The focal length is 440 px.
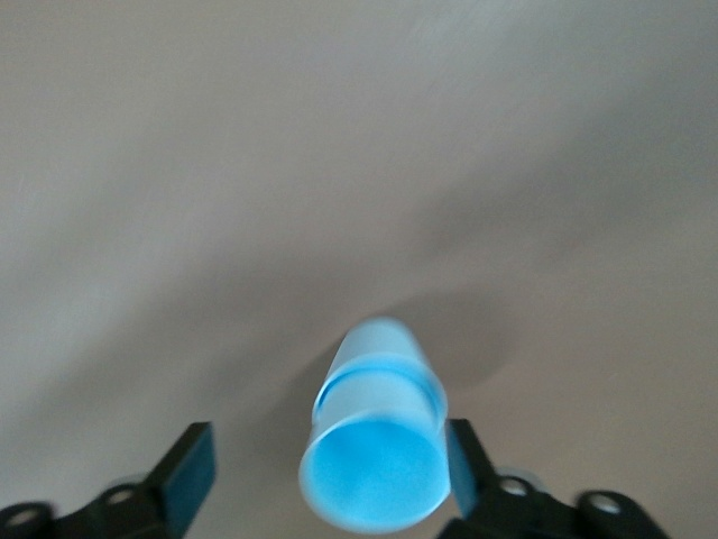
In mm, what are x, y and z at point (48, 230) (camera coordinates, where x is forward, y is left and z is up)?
(311, 227, 29)

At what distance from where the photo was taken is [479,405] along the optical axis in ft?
1.12

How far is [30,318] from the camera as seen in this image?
0.33 metres

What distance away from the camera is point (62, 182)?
0.988 feet

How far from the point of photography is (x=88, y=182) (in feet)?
0.99

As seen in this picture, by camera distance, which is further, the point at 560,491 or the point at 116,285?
the point at 560,491

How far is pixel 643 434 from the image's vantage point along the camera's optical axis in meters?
0.34

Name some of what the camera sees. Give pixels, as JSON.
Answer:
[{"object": "cup", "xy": [376, 465]}]

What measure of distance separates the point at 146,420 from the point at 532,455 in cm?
31.8

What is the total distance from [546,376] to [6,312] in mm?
419

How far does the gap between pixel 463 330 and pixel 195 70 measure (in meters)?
0.26

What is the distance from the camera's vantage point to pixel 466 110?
11.05 inches

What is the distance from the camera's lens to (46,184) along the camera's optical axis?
11.88 inches

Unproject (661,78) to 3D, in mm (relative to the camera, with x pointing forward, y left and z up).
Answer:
(272, -189, 122)

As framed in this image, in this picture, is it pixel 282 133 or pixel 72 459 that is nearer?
pixel 282 133

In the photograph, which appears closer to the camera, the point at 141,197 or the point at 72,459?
the point at 141,197

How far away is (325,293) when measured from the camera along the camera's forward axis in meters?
0.32

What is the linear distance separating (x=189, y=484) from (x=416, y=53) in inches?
10.28
